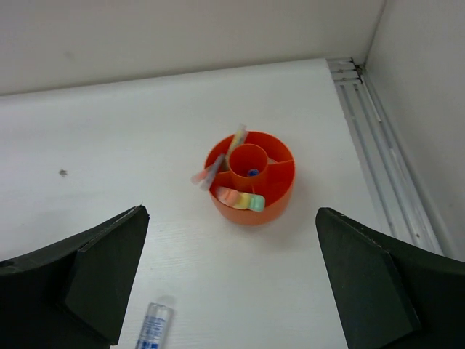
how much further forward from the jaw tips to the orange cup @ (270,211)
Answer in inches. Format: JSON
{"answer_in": 6.3}
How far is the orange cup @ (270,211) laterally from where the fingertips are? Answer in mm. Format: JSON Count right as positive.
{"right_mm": 60}
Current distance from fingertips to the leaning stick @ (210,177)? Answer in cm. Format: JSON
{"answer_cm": 27.8}
